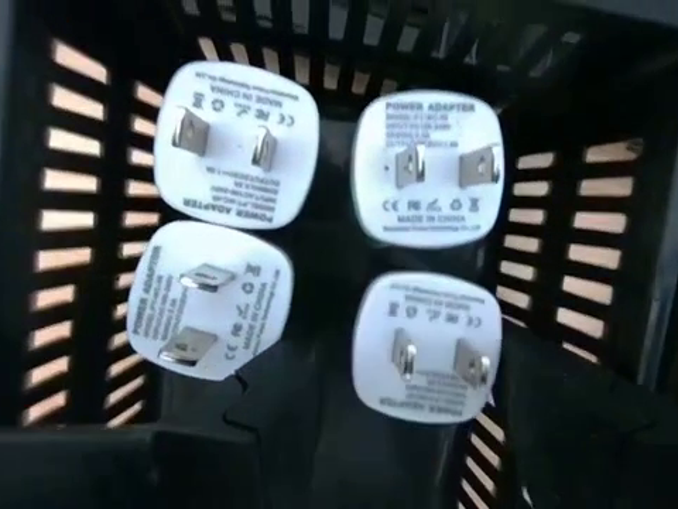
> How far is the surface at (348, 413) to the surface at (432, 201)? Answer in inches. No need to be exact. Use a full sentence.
A straight line from the surface at (348, 413) to the surface at (432, 201) would be 3 inches long.
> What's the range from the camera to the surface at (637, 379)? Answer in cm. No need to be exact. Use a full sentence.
From where the picture was taken, the surface at (637, 379) is about 8 centimetres away.
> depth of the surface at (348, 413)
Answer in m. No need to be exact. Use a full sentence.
Looking through the camera, the surface at (348, 413) is about 0.13 metres away.
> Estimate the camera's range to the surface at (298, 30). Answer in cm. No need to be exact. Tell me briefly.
The surface at (298, 30) sits 9 centimetres from the camera.
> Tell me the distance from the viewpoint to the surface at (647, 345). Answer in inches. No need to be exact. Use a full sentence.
In this image, the depth of the surface at (647, 345) is roughly 3 inches.
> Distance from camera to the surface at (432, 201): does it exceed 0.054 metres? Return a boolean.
true
